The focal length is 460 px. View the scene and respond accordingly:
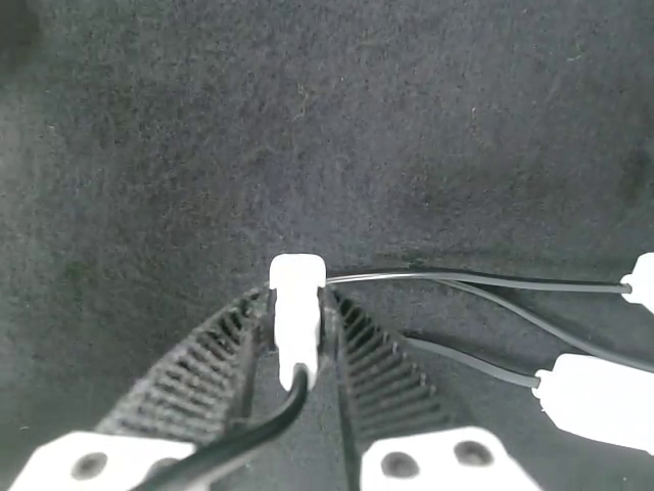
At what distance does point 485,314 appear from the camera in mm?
198

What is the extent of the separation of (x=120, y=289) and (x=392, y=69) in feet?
0.482

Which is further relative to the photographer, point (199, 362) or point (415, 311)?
point (415, 311)

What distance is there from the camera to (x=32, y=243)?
7.92 inches

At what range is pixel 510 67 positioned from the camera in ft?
0.571

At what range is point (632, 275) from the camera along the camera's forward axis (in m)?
0.189

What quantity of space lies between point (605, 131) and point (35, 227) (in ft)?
0.770

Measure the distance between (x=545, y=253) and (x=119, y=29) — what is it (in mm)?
190

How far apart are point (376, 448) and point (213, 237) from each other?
0.132 m

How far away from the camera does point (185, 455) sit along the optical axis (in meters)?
0.080

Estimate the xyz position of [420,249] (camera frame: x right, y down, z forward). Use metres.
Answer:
(0.041, 0.005, 0.192)

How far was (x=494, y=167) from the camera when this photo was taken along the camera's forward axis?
183mm

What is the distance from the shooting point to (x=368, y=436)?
0.284 ft

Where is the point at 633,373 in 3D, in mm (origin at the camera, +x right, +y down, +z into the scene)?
(130, 57, 194)

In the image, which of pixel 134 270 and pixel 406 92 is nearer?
pixel 406 92

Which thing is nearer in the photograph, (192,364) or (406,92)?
(192,364)

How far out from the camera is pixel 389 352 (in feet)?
0.346

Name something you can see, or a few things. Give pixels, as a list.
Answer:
- plug (297, 281)
